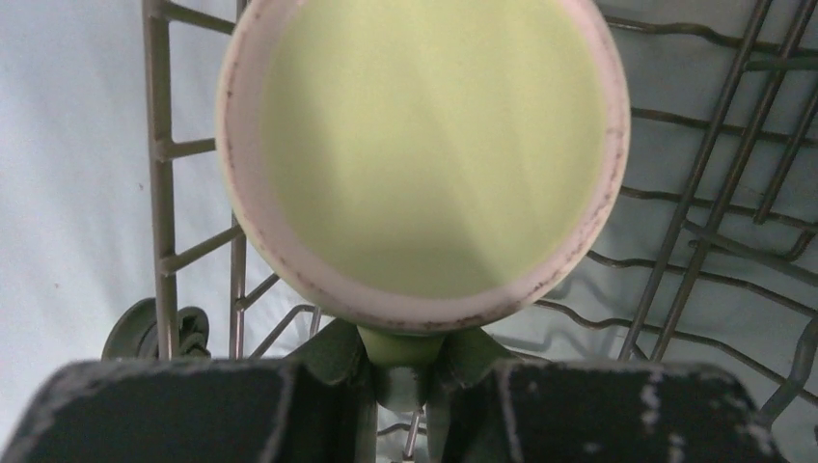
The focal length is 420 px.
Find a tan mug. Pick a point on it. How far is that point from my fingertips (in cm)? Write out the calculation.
Where the fingertips would meet: pixel (405, 281), depth ≈ 14.9 cm
Tan mug: pixel (424, 116), depth ≈ 6.1 cm
Forward = object depth − fingertip depth = 6.1 − 14.9 = -8.8 cm
Right of the fingertips ≈ 0.4 cm
Down from the fingertips ≈ -3.5 cm
Distance = √(forward² + right² + down²) = √((-8.8)² + 0.4² + (-3.5)²) = 9.5 cm
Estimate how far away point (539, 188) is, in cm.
6.6
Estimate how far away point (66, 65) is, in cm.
18.4
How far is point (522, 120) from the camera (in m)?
0.064
